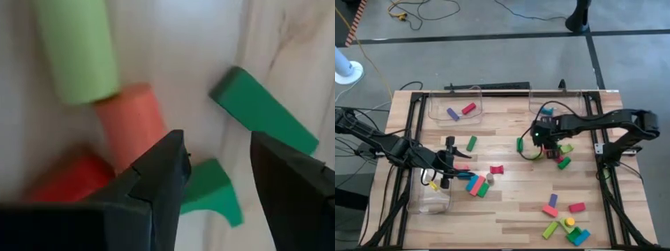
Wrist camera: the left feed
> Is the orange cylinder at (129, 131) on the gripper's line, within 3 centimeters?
nope
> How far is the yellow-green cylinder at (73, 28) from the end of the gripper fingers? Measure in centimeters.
7.5 centimeters
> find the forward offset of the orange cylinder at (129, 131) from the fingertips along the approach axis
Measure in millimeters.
24 millimeters
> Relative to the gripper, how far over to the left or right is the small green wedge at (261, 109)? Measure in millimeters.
28 millimeters right
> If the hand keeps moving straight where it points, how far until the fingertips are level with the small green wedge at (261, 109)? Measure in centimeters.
5.4 centimeters
